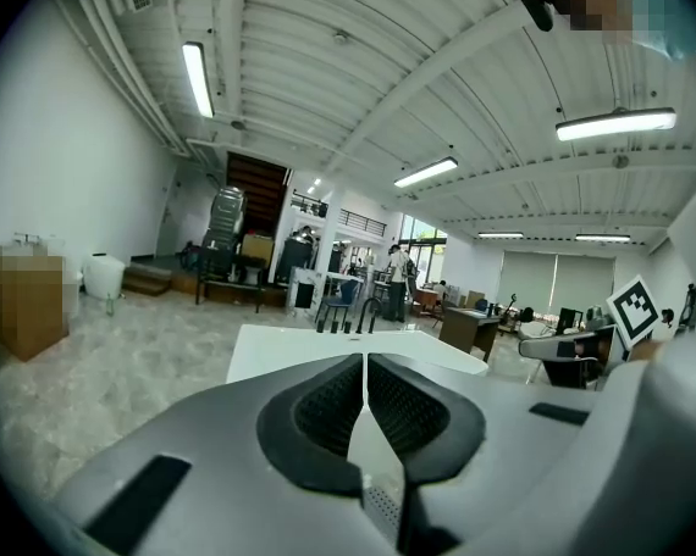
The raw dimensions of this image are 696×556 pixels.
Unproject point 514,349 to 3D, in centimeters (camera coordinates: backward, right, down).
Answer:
(-291.3, 347.1, 160.0)

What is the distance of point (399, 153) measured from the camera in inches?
94.03

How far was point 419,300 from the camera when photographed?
4792mm

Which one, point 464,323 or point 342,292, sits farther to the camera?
point 342,292

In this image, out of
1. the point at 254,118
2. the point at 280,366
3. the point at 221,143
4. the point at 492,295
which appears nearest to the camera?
the point at 280,366

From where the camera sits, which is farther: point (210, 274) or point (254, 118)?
point (210, 274)

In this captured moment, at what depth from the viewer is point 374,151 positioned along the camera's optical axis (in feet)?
8.297

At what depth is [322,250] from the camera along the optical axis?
3484 millimetres

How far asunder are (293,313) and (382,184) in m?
3.130

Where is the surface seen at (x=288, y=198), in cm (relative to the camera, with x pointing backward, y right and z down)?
(-360.0, -126.9, -166.5)

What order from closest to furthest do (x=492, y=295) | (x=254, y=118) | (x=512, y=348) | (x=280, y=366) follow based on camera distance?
(x=280, y=366), (x=254, y=118), (x=512, y=348), (x=492, y=295)

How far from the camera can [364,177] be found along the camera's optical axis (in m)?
3.480

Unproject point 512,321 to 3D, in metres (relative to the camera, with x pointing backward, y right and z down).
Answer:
(-4.189, 4.767, 1.376)

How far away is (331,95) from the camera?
5.096 feet

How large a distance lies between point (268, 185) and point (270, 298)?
8.175ft

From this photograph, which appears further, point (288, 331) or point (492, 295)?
point (492, 295)

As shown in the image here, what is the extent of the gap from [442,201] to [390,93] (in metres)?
2.928

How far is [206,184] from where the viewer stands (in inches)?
147.45

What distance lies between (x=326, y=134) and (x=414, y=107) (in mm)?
1378

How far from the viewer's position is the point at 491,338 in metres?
2.083

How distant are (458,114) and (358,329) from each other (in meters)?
2.467

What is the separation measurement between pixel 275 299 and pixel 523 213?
17.898ft

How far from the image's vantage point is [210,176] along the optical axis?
11.735 feet
